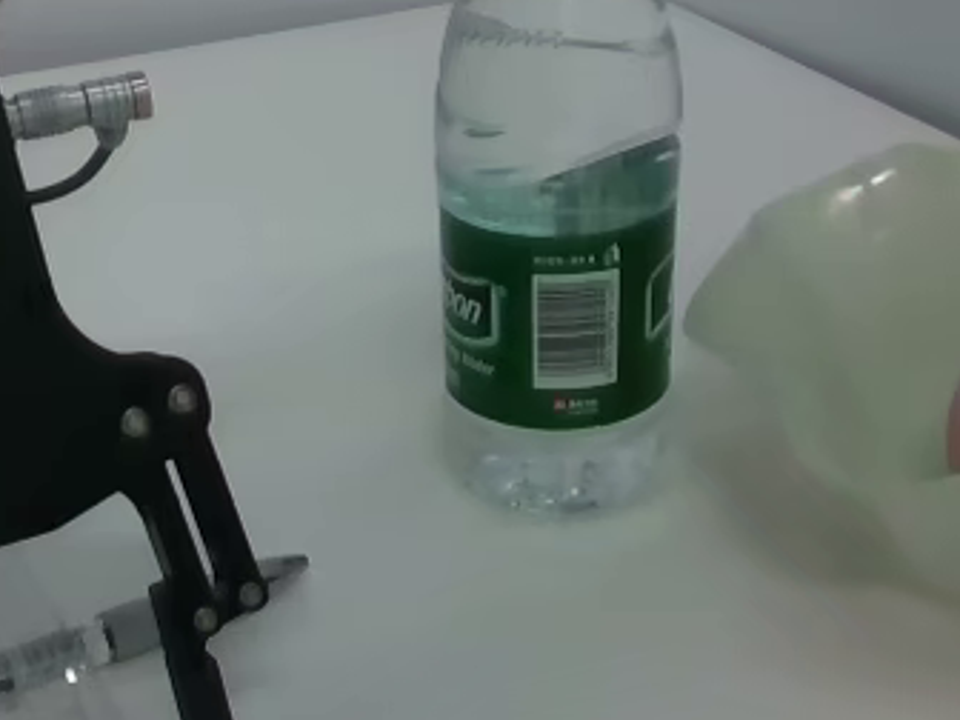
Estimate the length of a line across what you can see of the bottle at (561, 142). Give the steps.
Actual size ≈ 5.8 cm
Endpoints: (435, 142), (678, 142)
Size in pixels = 678 − 435 = 243 px
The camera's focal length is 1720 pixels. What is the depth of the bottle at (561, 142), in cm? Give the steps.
Distance from the camera = focal length × actual size / size in pixels = 1720 × 5.8 / 243 = 41.1 cm
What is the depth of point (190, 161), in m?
0.693
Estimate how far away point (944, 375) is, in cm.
48.1
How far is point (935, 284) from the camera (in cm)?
48.5
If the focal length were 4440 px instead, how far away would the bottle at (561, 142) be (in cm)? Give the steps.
Distance from the camera = focal length × actual size / size in pixels = 4440 × 5.8 / 243 = 106.0 cm
